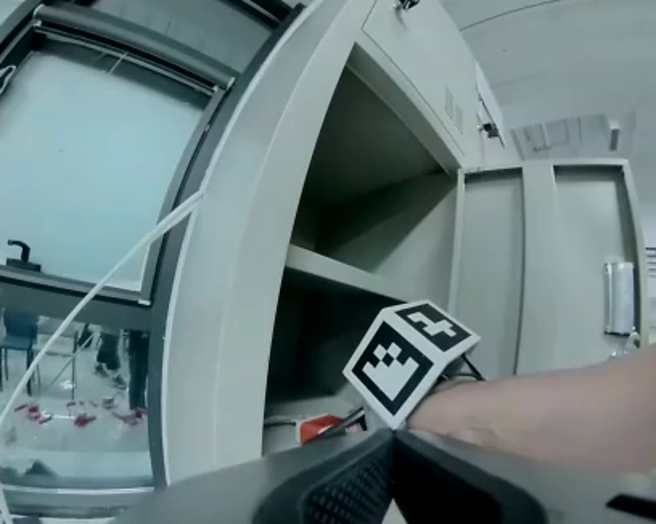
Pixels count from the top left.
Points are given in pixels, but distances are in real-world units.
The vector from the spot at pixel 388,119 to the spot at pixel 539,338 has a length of 34.3 centimeters.
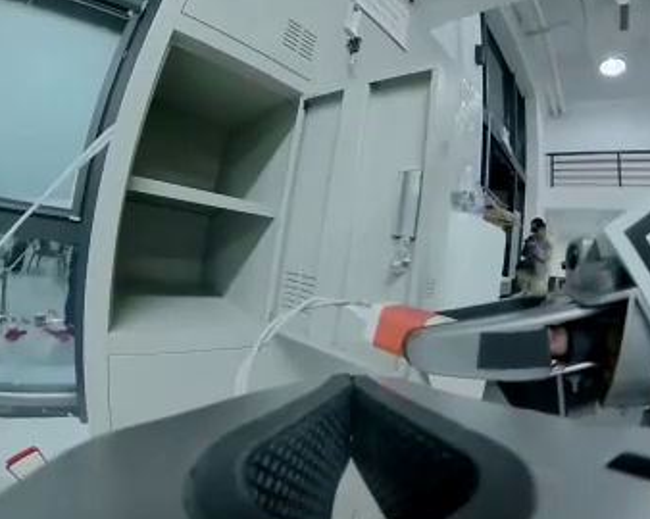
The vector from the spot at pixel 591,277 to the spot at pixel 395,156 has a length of 29.8 centimeters.
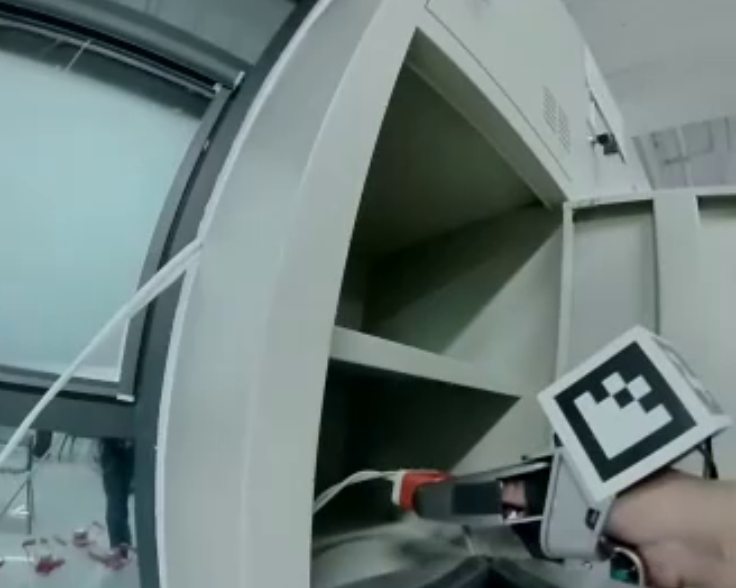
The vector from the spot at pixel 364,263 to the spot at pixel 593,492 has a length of 60.1 centimeters.
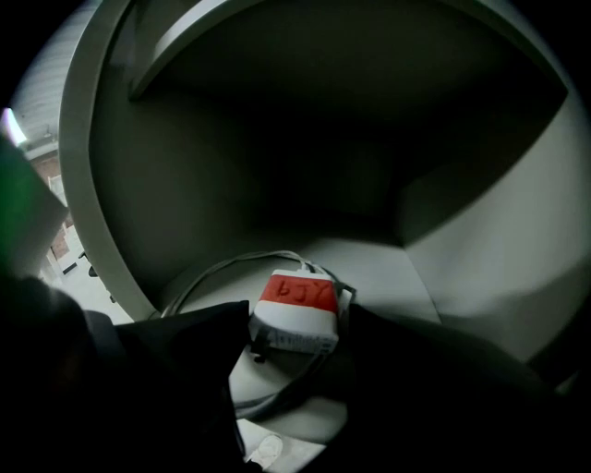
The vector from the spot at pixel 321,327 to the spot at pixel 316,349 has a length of 1.9 centimeters.
